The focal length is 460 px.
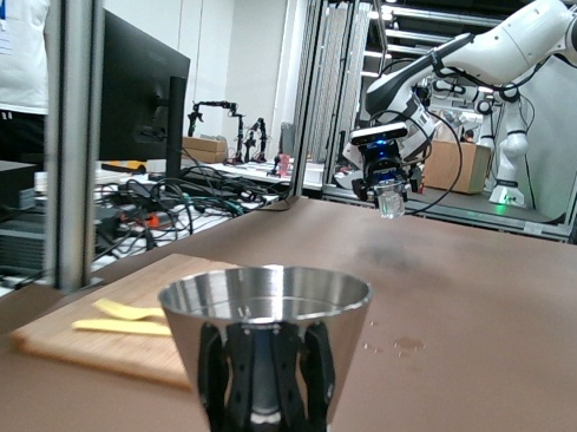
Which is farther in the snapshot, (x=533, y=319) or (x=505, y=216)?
(x=505, y=216)

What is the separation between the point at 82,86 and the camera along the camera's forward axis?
0.512 meters

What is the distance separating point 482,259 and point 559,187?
158.7 cm

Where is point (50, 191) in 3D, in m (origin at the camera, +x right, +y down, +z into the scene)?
(-0.268, -0.027, 0.529)

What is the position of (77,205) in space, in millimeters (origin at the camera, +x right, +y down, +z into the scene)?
(-240, -11, 534)

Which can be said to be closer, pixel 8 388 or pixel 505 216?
pixel 8 388

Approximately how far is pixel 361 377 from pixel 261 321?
388 millimetres

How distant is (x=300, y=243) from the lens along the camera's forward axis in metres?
0.978

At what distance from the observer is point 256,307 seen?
14.7 cm

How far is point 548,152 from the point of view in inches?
101.34

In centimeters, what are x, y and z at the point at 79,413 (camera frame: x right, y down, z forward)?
(-15.7, 14.9, 34.1)

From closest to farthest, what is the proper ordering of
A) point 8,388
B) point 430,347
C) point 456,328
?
point 8,388, point 430,347, point 456,328

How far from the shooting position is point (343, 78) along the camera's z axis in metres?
2.191

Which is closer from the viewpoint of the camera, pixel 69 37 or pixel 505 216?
pixel 69 37

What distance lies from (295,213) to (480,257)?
1.730 ft

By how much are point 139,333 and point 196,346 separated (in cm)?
37.4

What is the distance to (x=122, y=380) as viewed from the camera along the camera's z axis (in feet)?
1.281

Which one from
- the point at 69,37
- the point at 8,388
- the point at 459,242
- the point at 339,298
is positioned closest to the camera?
the point at 339,298

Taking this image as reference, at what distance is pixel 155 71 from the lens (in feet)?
3.971

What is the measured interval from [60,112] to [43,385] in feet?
0.951

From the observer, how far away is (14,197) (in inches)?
26.36

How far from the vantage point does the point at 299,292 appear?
14.8cm

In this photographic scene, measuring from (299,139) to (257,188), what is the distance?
25.2 cm
